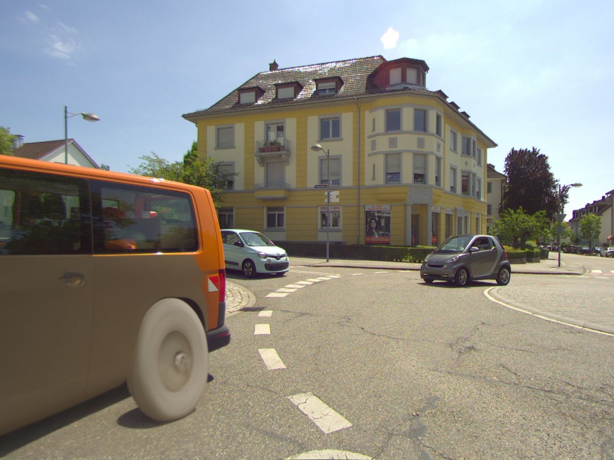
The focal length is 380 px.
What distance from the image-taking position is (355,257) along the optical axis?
68.9 feet

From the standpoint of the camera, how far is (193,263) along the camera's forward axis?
3547 mm

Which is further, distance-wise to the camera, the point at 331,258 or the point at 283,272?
the point at 331,258

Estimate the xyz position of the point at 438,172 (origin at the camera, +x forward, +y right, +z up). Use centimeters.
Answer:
(2763, 983, 412)

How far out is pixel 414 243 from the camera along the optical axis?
78.8ft

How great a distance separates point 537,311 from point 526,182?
1871 inches

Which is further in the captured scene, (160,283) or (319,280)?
(319,280)

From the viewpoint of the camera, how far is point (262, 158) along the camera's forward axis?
30489 mm

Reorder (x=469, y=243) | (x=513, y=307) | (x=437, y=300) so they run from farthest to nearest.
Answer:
(x=469, y=243)
(x=437, y=300)
(x=513, y=307)

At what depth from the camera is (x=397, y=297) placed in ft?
27.9

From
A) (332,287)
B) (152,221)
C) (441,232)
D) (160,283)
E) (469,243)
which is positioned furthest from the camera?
(441,232)

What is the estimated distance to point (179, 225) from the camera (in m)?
3.91

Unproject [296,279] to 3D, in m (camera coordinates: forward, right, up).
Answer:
(11.82, -0.32, -1.48)

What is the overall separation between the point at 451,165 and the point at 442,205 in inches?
169

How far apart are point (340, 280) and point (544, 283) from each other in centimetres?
639

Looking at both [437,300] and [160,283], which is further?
[437,300]

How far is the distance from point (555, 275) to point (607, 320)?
35.1 ft

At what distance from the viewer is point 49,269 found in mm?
2725

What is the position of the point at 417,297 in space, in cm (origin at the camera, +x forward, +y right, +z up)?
(855, 255, -149)

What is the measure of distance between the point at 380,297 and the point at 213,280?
5530 millimetres

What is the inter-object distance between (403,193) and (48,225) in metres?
24.0

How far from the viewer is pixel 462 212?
34691mm

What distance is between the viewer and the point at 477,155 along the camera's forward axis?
38.8 meters
